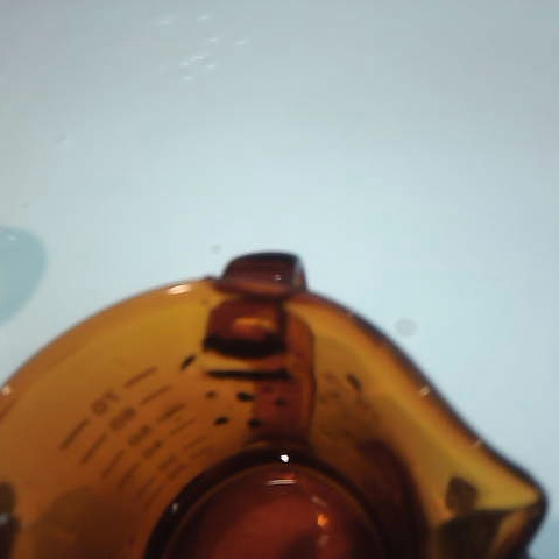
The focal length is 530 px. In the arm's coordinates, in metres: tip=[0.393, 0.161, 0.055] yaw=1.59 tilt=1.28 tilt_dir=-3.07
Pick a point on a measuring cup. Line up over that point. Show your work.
Measuring cup: pixel (163, 416)
Going straight down, the gripper lands at: (240, 504)
Offset right in the image ~ -0.007 m
Offset up in the image ~ 0.004 m
Image right, in the arm's axes = (cos(yaw), sin(yaw)) = (cos(1.59), sin(1.59)) = (-0.019, 1.000)
Image up, in the arm's axes = (-sin(yaw), cos(yaw)) = (-1.000, -0.019)
Move = offset right * image right + offset up * image up = -0.007 * (-0.019, 1.000) + 0.004 * (-1.000, -0.019) = (-0.004, -0.007) m
Target = tip + move = (0.393, 0.161) + (-0.004, -0.007) = (0.389, 0.154) m
Distance to move = sqrt((-0.004)**2 + (-0.007)**2) = 0.008 m
Lined up to begin with (within 0.02 m)? 0.008 < 0.02, so yes
